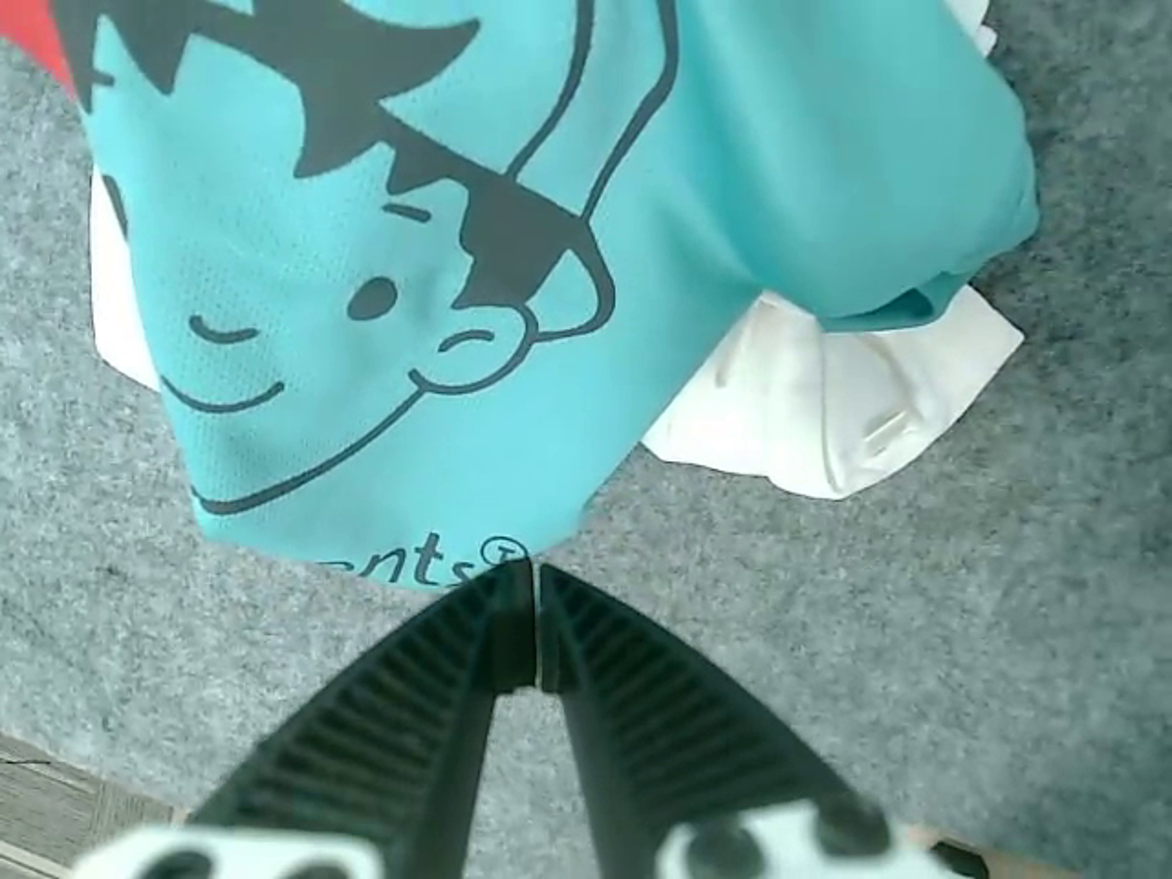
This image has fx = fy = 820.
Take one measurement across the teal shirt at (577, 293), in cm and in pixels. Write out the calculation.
True size: about 17.2 cm
Edge pixels: (138, 293), (953, 293)
Size in the image = 953 - 138 = 815 px
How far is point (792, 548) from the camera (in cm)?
24.7
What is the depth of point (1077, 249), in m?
0.222
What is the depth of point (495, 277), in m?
0.155
